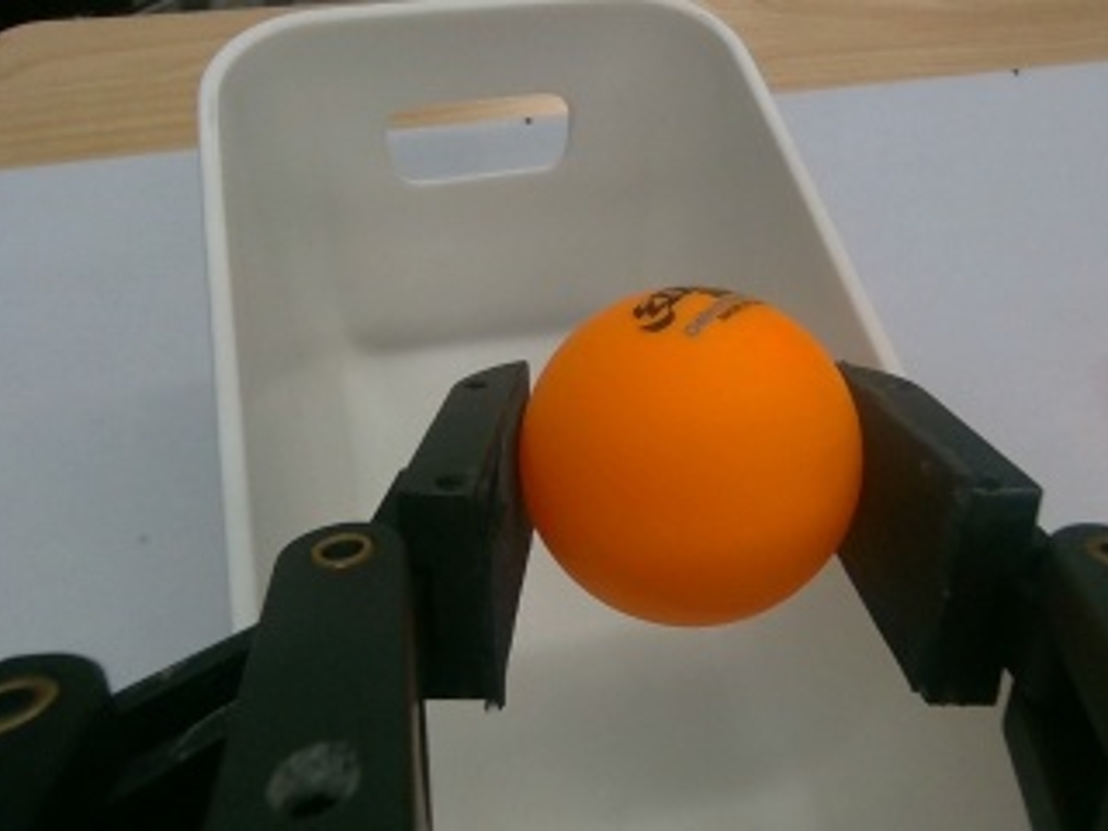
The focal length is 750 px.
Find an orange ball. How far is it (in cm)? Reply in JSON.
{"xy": [690, 438], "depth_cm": 7.9}
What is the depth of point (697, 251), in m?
0.181
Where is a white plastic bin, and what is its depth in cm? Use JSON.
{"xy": [396, 285], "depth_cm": 19.7}
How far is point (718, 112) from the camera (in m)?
0.155
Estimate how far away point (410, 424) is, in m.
0.203
